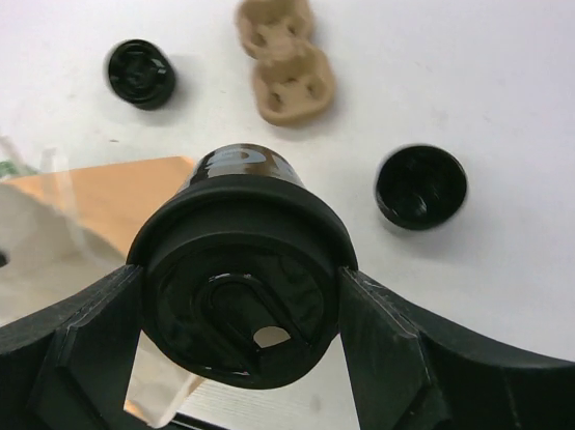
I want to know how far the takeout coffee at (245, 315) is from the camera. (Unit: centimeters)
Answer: The takeout coffee at (245, 315) sits about 14.6 cm away.
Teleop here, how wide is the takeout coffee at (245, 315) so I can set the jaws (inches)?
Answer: Looks like 3.0 in.
